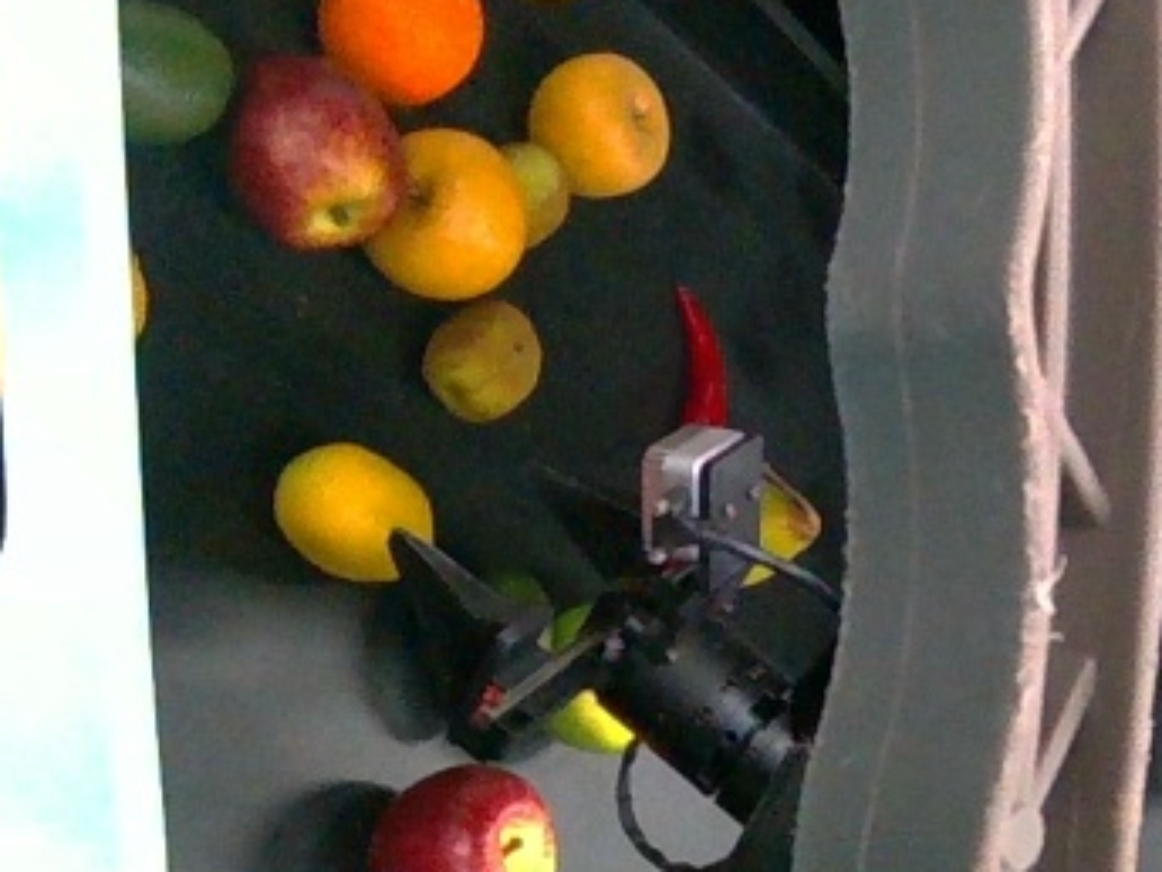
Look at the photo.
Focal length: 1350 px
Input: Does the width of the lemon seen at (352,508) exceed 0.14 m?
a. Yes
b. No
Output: b
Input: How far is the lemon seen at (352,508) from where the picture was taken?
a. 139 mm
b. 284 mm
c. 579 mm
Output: c
